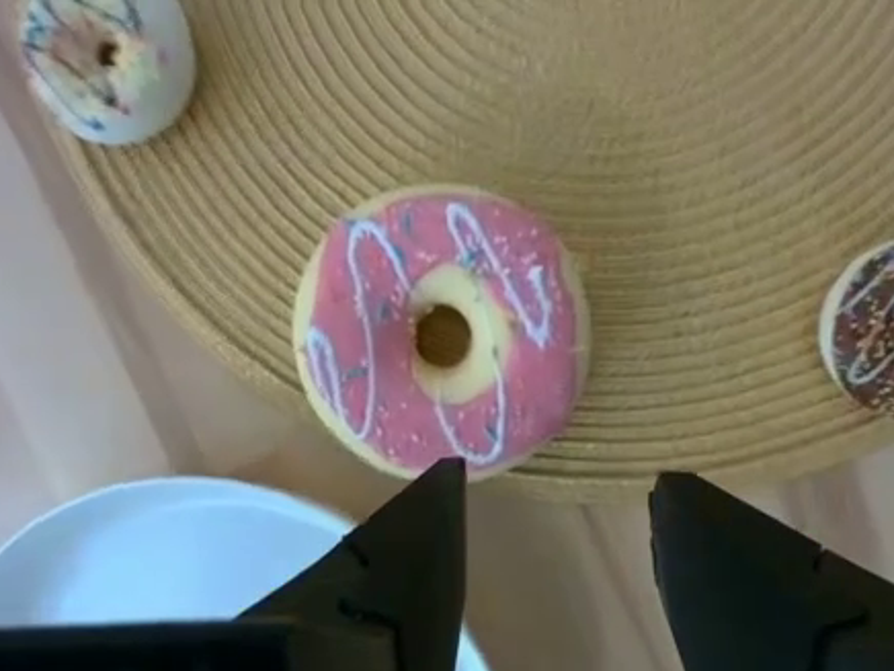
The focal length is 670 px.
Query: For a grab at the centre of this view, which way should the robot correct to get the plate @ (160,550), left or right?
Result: Left
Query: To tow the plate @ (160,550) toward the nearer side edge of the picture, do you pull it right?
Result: No
